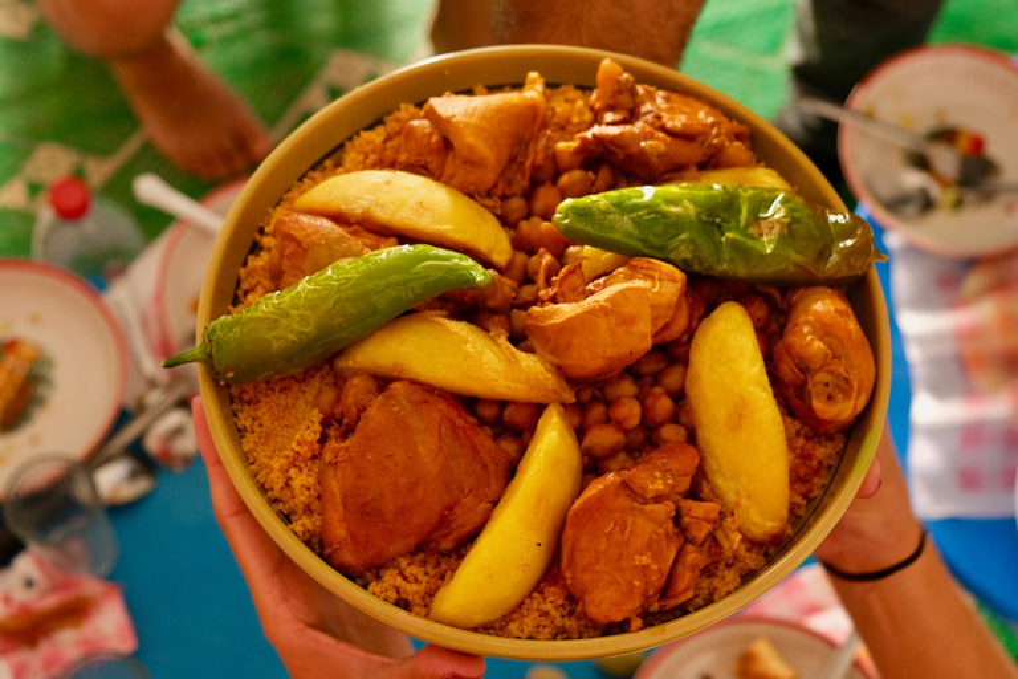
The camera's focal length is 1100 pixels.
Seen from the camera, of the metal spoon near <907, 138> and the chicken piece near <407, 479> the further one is the metal spoon.
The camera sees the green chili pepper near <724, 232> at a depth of 517mm.
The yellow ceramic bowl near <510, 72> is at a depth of 593mm.
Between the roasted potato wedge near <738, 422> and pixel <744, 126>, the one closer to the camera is the roasted potato wedge near <738, 422>.
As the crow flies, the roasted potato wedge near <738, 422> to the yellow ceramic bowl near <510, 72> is 231mm.
